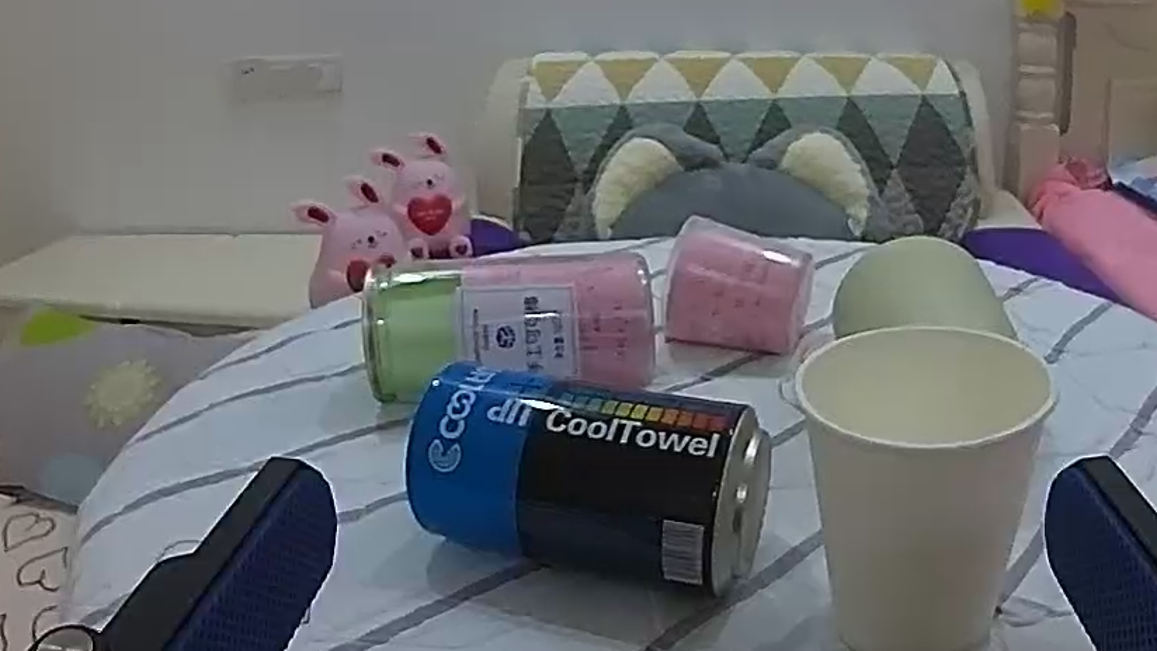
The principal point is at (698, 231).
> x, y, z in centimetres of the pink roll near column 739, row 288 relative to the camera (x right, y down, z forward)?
2.8, 3.7, 43.6
